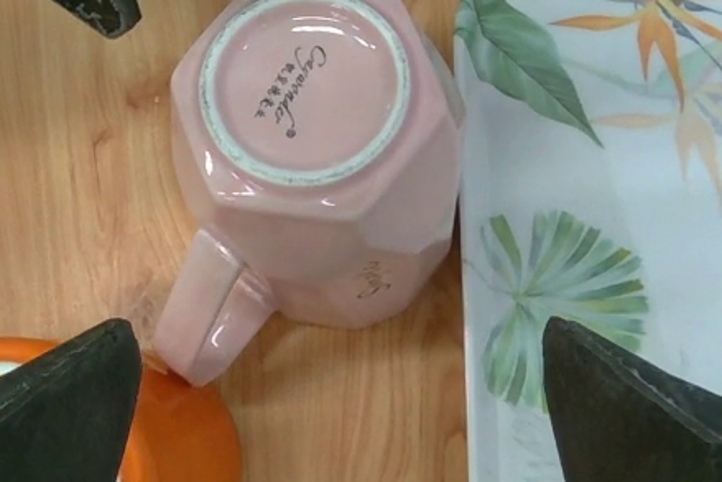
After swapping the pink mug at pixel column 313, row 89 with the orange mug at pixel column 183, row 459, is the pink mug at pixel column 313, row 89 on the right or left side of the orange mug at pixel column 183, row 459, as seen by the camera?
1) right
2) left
2)
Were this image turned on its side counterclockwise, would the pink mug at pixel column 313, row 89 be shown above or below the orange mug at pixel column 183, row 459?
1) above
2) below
1)
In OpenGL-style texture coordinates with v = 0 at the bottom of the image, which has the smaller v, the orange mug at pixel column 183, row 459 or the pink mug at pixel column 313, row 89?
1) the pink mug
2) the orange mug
2)
